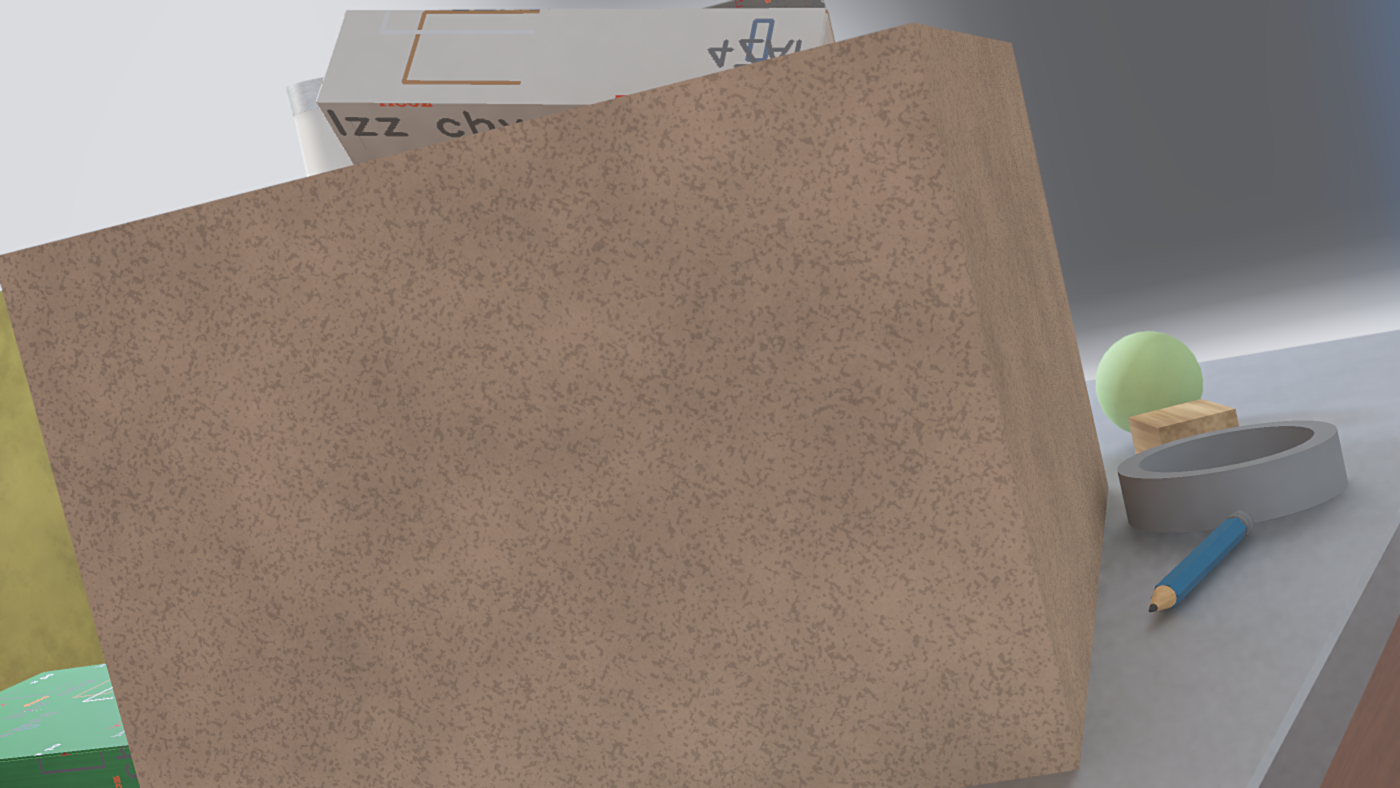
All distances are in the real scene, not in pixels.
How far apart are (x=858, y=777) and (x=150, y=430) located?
246 millimetres

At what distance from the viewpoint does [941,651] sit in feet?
1.87

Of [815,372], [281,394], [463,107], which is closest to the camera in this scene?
[815,372]

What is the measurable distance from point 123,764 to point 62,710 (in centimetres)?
11.3

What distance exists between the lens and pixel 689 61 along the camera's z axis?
631 mm

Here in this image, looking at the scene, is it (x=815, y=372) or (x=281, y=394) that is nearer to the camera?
(x=815, y=372)

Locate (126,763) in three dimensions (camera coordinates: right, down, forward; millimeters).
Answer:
(-220, 142, 745)

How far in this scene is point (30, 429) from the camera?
4.467ft

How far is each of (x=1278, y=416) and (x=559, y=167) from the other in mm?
577

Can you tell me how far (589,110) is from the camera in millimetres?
567

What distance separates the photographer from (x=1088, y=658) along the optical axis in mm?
663

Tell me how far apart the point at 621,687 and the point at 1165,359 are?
52.1 cm

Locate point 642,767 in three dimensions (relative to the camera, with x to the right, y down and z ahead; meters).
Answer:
(-0.018, 0.114, 0.596)

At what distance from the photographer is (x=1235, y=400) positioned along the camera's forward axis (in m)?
1.10

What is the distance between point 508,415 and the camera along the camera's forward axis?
0.59 meters

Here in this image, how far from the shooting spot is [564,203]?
1.880 ft

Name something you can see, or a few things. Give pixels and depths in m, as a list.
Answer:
- ball [1146, 376]: 1.024 m

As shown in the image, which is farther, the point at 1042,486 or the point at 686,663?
the point at 1042,486
